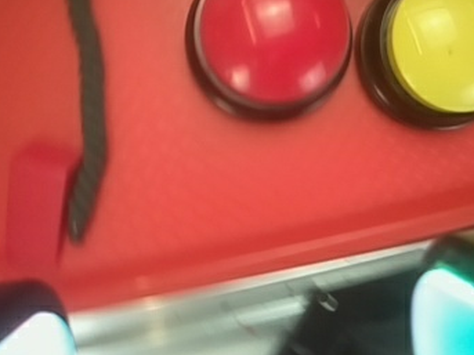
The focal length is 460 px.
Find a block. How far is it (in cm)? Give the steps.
Position in the image: (38, 203)
Endpoints: (7, 205), (65, 215)
Span in the image = sqrt((65 - 7)^2 + (215 - 205)^2) = 59 px
True span: about 3.2 cm
Depth = focal length * true span / span in the image = 460 * 3.2 / 59 = 24.9 cm
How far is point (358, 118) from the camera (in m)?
0.250
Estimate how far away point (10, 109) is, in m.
0.242
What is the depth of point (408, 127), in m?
0.251
